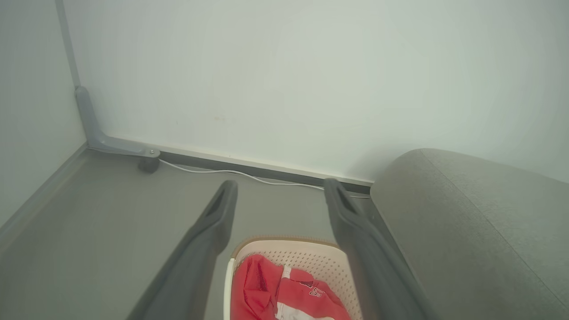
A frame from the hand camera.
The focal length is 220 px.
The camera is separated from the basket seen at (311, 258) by 53.5 centimeters.
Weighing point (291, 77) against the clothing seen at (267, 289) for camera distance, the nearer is the clothing seen at (267, 289).
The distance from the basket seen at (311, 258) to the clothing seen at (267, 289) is 13.1 centimeters.
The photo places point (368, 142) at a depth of 80.9 centimeters.
